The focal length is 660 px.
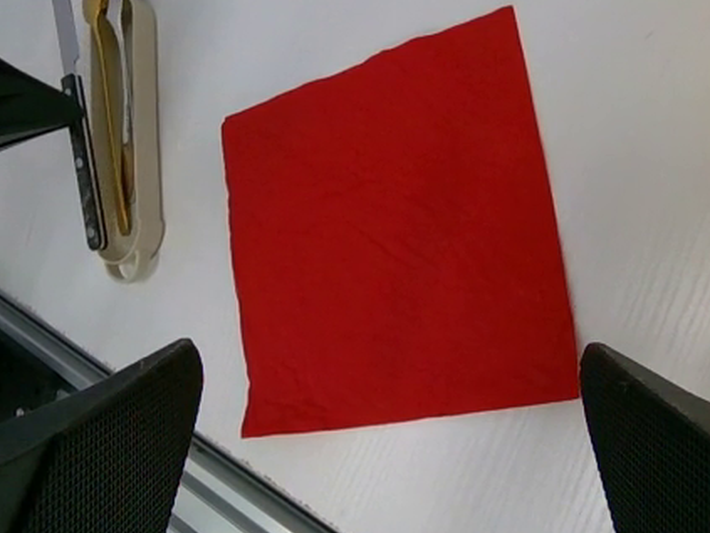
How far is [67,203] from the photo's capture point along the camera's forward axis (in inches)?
20.18

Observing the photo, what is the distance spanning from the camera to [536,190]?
1.035ft

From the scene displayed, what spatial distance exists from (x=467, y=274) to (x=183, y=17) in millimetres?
282

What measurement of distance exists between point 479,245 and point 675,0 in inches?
5.65

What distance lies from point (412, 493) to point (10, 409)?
34.2 centimetres

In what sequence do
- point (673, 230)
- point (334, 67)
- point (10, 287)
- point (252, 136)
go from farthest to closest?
1. point (10, 287)
2. point (252, 136)
3. point (334, 67)
4. point (673, 230)

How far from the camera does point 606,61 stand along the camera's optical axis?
30.3cm

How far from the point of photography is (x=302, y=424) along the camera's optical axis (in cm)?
37.5

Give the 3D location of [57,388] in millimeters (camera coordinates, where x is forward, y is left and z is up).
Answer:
(494, 218, -90)

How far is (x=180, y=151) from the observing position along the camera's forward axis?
452mm

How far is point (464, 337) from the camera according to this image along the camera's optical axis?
32.7 cm

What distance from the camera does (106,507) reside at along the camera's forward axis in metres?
0.104

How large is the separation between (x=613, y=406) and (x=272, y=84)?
0.336m

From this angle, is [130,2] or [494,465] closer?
[494,465]

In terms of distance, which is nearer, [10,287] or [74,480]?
[74,480]

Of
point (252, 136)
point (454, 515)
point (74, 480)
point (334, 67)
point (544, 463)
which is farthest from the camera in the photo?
point (252, 136)

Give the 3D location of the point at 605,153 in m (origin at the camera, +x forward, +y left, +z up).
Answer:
(0.300, -0.117, 0.053)

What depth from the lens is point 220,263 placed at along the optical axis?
0.423 metres

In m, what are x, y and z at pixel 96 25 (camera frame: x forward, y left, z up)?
(0.482, 0.184, 0.172)

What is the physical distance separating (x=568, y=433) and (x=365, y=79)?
0.220m

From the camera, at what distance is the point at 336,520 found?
36.0 cm

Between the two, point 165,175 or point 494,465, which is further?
point 165,175

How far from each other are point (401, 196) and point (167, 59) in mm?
220
